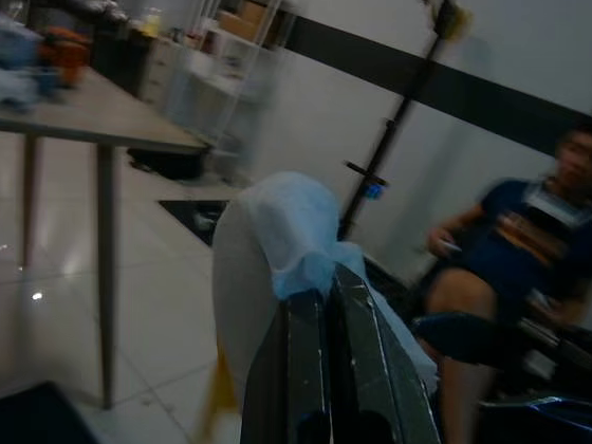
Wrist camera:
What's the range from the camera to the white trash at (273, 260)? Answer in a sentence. Its depth is about 10.0cm.
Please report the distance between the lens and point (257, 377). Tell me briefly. Around 7.3cm.
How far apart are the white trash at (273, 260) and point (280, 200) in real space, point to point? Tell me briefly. Roughly 1.8cm.
